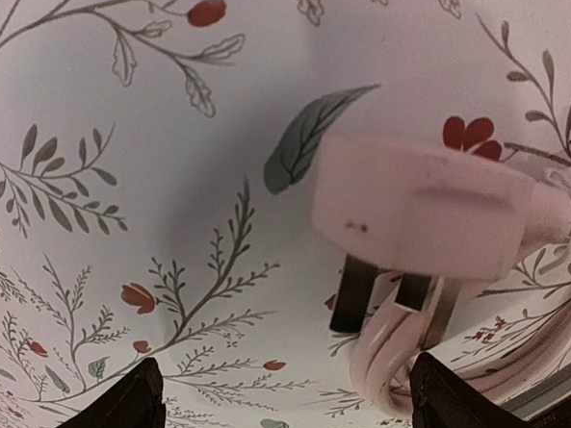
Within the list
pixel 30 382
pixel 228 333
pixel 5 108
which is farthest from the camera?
pixel 30 382

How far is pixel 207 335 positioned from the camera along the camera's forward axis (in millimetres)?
97

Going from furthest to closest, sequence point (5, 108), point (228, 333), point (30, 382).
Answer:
point (30, 382) > point (228, 333) > point (5, 108)

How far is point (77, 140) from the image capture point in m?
0.07

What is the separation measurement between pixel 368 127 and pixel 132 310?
0.285 feet

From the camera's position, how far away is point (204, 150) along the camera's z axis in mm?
70

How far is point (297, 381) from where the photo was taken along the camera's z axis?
0.353 ft

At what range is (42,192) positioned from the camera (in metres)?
0.08

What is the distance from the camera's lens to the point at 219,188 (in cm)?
7.4

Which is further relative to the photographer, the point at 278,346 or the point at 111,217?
the point at 278,346

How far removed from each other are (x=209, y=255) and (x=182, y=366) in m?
0.05

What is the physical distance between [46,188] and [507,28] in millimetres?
123

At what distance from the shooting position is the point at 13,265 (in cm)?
9.0

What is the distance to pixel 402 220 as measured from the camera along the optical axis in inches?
1.49

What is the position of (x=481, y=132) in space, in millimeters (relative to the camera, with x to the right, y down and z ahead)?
(45, -19, 65)

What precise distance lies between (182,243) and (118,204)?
2.0 centimetres

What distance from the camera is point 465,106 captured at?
63 millimetres

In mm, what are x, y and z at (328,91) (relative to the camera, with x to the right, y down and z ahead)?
(9, -25, 63)

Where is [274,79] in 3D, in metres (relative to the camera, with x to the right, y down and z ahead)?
(-0.002, -0.027, 0.062)

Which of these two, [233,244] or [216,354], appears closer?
[233,244]

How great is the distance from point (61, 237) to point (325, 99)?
0.272 ft

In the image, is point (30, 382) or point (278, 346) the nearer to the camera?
point (278, 346)

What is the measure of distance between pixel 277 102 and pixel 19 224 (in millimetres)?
89
